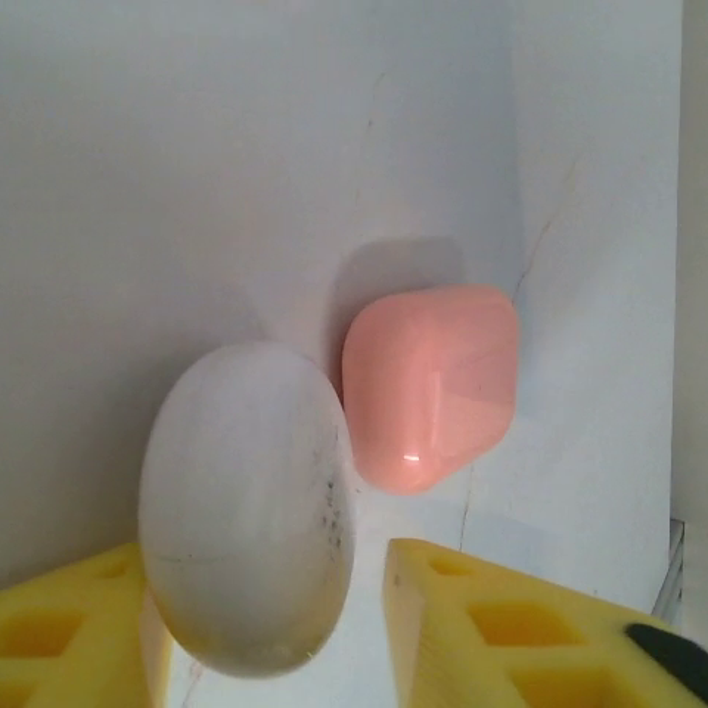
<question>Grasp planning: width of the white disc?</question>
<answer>2.9 cm.</answer>
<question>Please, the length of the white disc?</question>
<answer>4.5 cm.</answer>
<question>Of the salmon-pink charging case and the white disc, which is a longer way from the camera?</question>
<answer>The salmon-pink charging case.</answer>
